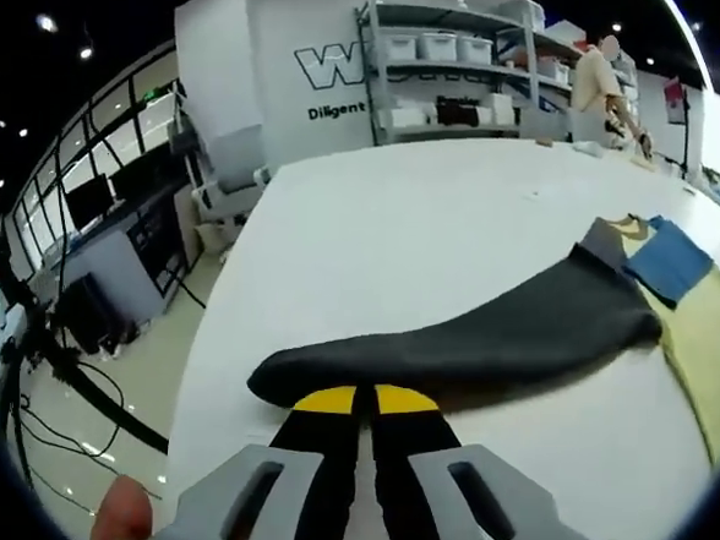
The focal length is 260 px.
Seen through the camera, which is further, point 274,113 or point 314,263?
point 274,113

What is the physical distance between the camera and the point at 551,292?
0.573ft

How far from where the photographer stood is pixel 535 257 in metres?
0.223

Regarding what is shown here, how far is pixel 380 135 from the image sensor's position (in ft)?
7.018

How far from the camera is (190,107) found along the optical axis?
1442mm

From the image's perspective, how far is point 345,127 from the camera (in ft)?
7.136

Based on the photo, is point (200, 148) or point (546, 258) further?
point (200, 148)

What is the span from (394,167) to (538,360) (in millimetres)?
527

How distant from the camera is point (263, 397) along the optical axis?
0.448ft

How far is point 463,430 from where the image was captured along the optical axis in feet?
0.380

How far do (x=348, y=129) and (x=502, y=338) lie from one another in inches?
96.76

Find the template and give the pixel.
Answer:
[719,338]

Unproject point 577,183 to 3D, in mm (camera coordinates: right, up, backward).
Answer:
(473, 192, -396)

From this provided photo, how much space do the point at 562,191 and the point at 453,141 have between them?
0.553m

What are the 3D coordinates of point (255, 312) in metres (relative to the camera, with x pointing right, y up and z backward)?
(-0.098, -0.040, -0.226)

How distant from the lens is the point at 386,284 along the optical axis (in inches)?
9.05

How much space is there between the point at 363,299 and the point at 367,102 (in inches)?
95.98

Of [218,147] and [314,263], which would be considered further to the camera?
[218,147]
